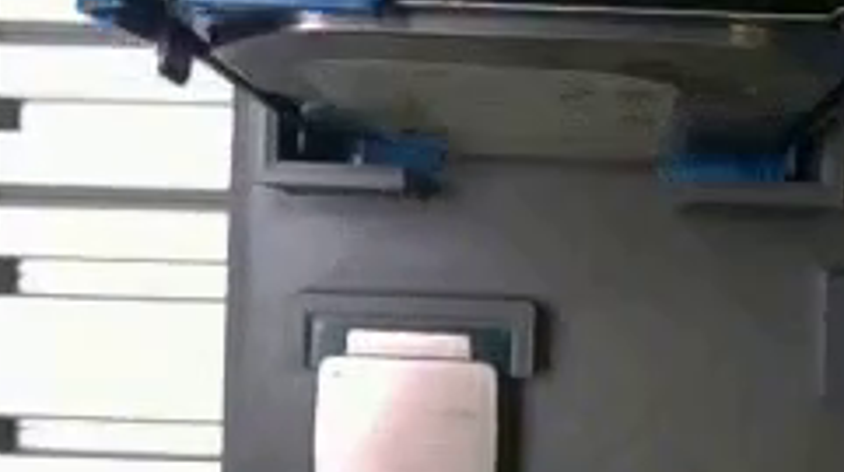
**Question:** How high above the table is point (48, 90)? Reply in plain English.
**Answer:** It's 0.0 inches up.

